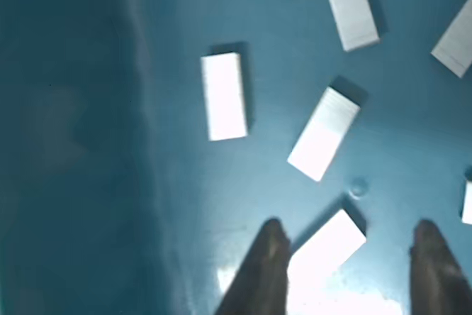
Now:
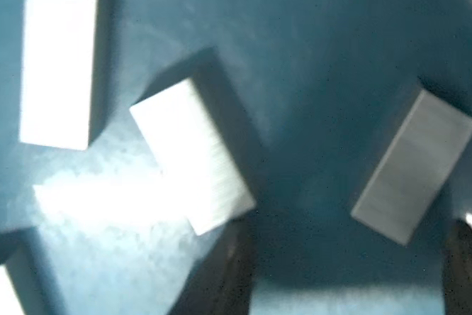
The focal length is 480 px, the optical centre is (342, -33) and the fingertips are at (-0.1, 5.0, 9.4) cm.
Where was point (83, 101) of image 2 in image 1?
out of view
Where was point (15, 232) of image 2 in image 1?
[238, 43]
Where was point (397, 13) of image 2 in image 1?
out of view
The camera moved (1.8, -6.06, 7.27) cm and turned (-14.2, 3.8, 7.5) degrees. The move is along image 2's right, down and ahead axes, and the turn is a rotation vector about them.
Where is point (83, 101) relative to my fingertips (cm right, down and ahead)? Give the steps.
Same point in image 1: out of view, so can't triangulate
Depth ≈ 8.7 cm
Right of the camera = (x - centre x) · depth / focal length = (83 - 342) · 8.7 / 480 = -4.7 cm
Down from the camera = (y - centre y) · depth / focal length = (101 - (-33)) · 8.7 / 480 = 2.4 cm
Offset = (right, down, depth) - fingertips = (-4.7, 2.4, 8.7) - (-0.1, 5.0, 9.4) = (-4.6, -2.6, -0.7) cm
Between the fingers? no
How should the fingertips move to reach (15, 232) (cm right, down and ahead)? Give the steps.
Same point in image 1: (238, 43)
Lens distortion: small
Corrected for the turn = (238, 43) rotated by (14.2, -3.8, -7.5) degrees = (209, -61)
Shift in y = -61 - 232 = -293 px
Pixels from centre = -61 - (-33) = -28 px
Depth = (focal length · move down - pixels from centre · move ahead) / shift = (480 · (-6.06) - (-28) · 7.27) / (-293) = (-2908.8 - (-203.56)) / (-293) = -2705.24 / (-293) = 9.2 cm
Right of the camera ≈ -6.3 cm
Down from the camera ≈ 4.8 cm
Offset = (right, down, depth) - fingertips = (-6.3, 4.8, 9.2) - (-0.1, 5.0, 9.4) = (-6.2, -0.2, -0.2) cm
Between the fingers? no
